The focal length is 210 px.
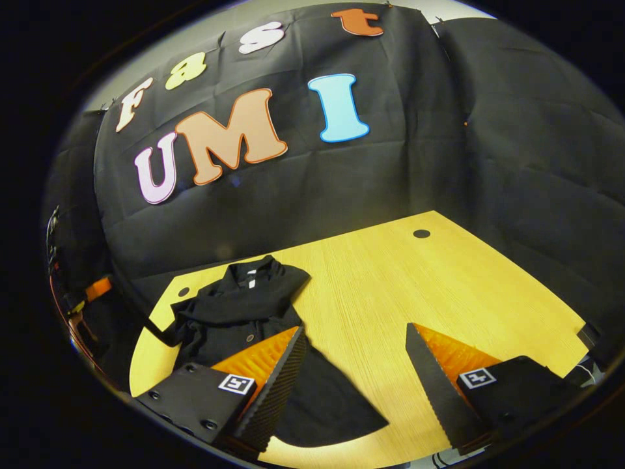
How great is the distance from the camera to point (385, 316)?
348 millimetres

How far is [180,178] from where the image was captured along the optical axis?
67.2cm

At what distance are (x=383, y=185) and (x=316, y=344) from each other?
1.962 ft

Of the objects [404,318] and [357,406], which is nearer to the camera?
[357,406]

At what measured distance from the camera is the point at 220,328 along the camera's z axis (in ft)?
1.359

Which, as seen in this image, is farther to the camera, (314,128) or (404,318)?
(314,128)

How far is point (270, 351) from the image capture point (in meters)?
0.106

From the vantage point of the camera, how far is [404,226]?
0.668m

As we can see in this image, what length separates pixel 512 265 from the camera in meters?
0.337

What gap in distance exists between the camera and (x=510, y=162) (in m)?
0.485

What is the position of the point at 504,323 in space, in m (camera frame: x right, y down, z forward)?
(0.328, 0.169, 0.227)

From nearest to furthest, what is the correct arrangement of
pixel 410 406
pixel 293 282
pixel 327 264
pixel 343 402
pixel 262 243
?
pixel 410 406 → pixel 343 402 → pixel 293 282 → pixel 327 264 → pixel 262 243

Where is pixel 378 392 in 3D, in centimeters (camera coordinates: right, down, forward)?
(8.2, 24.8, 21.0)

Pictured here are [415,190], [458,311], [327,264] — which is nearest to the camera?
[458,311]

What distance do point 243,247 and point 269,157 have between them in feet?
1.269

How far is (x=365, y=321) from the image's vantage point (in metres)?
0.351

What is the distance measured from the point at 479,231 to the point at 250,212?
3.043ft

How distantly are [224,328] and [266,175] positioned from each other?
0.541m

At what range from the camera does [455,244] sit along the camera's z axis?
1.606 feet

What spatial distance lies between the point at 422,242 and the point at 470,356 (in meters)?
0.530

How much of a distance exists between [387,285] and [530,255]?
641 millimetres

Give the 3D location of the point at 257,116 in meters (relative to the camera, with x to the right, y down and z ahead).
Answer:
(-0.201, -0.452, 0.607)

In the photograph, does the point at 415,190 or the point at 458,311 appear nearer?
the point at 458,311
